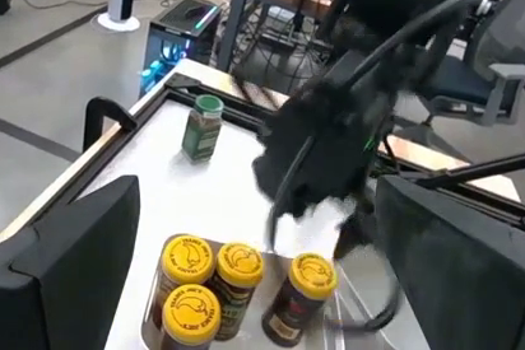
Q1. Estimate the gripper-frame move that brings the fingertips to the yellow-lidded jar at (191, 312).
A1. 39 millimeters left, 216 millimeters down and 180 millimeters forward

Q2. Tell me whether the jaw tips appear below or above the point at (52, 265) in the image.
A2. above

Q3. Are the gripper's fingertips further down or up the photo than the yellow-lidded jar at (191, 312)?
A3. up

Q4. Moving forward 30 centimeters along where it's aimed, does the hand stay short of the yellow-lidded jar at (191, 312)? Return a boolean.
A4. false

